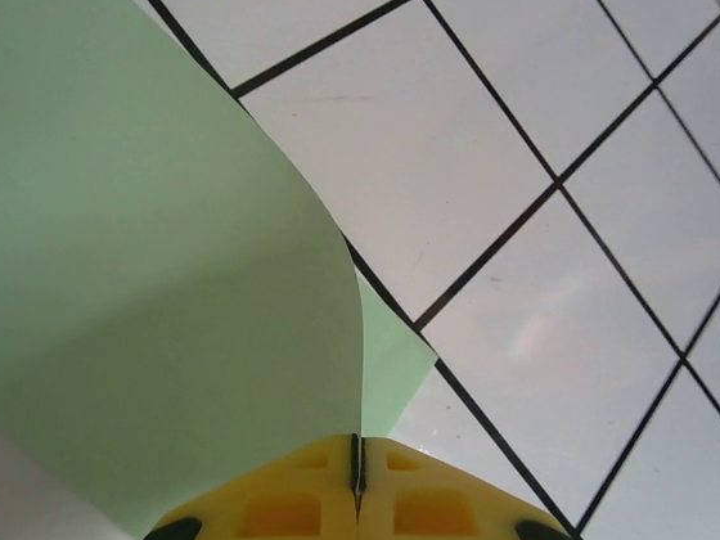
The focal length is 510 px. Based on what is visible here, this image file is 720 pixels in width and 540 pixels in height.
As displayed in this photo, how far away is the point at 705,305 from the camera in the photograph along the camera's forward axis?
24.7 cm

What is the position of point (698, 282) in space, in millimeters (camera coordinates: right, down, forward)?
(165, 6, 249)

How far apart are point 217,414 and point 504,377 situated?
10.5cm

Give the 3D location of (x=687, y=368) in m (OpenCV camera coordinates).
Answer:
(0.150, 0.045, 0.233)

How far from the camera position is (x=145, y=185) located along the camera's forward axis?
0.150 metres

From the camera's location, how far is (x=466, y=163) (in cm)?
20.3

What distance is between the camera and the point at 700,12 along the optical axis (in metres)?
0.299

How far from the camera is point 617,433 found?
0.681 ft

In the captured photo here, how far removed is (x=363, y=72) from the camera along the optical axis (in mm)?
192

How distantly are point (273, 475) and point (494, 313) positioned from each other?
0.447 feet

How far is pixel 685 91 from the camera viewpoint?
0.277 m

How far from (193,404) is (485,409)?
102 millimetres

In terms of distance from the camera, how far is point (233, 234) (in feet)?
0.517

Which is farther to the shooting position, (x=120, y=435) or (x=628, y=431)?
(x=628, y=431)

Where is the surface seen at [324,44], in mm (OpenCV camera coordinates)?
(-13, -83, 187)

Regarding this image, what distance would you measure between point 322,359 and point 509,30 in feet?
0.564

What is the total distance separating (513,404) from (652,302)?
0.094 metres

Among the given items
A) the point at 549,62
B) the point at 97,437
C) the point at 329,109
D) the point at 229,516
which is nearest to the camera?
the point at 229,516

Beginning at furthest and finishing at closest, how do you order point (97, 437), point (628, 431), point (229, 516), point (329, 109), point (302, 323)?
point (628, 431) → point (329, 109) → point (302, 323) → point (97, 437) → point (229, 516)

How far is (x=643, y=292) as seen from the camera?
231 millimetres

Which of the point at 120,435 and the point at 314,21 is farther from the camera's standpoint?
the point at 314,21

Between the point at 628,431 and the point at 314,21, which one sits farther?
the point at 628,431
